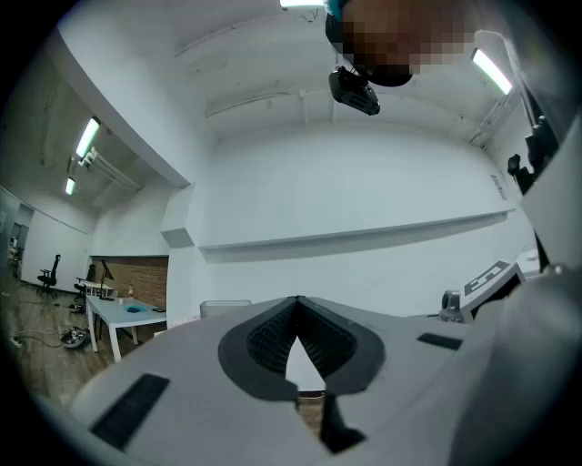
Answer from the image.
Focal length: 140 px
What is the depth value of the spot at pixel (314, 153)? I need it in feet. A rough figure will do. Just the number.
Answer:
4
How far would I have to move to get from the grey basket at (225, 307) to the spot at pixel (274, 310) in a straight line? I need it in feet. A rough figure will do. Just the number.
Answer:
3
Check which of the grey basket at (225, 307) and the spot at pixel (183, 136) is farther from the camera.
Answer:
spot at pixel (183, 136)
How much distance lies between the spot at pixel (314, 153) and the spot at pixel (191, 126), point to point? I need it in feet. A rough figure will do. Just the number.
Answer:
5
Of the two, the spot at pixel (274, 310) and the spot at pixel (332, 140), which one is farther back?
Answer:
spot at pixel (332, 140)
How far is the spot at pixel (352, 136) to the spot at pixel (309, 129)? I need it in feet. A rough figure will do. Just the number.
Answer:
2
